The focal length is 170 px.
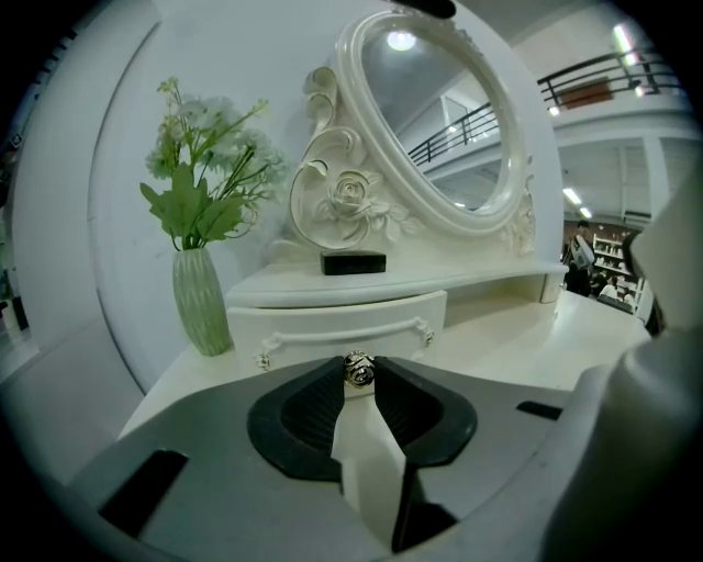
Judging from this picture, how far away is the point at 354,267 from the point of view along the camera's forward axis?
0.509 feet

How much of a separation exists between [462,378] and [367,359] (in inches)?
2.18

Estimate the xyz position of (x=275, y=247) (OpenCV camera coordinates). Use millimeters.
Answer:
(-108, -46, 217)

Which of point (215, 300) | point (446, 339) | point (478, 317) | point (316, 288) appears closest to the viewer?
point (316, 288)

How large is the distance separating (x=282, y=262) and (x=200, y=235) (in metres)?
0.110

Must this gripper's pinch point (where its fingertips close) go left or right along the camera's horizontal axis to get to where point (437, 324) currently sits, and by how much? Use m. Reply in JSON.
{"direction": "right", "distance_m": 0.060}

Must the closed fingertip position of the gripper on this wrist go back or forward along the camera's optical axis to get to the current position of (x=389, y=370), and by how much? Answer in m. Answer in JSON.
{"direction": "back", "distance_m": 0.028}

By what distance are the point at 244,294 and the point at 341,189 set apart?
0.171 metres

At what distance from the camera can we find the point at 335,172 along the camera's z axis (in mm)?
209

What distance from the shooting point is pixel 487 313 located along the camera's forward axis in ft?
0.817

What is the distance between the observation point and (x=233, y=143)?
118 millimetres

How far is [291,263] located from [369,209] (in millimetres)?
134

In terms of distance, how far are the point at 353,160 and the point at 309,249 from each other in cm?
14.4

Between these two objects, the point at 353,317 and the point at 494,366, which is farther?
the point at 494,366

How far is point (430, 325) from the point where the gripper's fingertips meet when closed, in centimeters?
5.6

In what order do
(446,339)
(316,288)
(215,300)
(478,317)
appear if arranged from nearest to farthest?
(316,288) < (215,300) < (446,339) < (478,317)

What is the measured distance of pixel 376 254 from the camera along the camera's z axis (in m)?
0.160

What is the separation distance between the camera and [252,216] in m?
0.173

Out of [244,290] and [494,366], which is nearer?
[244,290]

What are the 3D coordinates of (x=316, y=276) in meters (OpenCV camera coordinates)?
(-0.033, -0.004, 0.152)

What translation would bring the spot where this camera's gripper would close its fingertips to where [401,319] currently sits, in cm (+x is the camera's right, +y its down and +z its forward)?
(2.6, -2.6, 0.1)

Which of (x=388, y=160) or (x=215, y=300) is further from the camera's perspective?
(x=388, y=160)

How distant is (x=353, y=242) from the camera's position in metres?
0.235

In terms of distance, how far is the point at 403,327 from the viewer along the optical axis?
111 millimetres

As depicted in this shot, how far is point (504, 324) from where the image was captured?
0.695ft

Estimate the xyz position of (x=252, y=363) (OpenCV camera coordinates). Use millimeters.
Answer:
(-75, 63, 105)

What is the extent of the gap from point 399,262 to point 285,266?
0.567 feet
